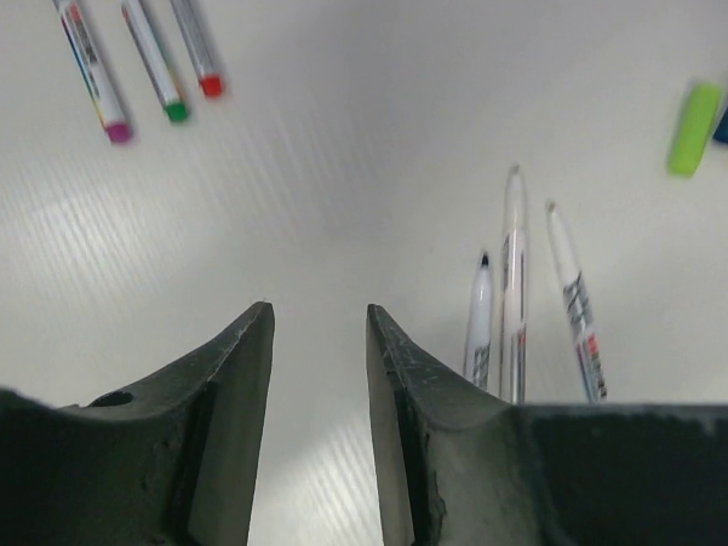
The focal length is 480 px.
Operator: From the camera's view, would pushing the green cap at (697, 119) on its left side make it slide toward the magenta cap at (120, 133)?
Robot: no
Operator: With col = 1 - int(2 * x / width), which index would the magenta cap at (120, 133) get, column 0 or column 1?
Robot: column 1
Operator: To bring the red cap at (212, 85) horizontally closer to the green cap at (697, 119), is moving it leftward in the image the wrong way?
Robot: yes
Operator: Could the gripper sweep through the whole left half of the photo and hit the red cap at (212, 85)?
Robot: yes
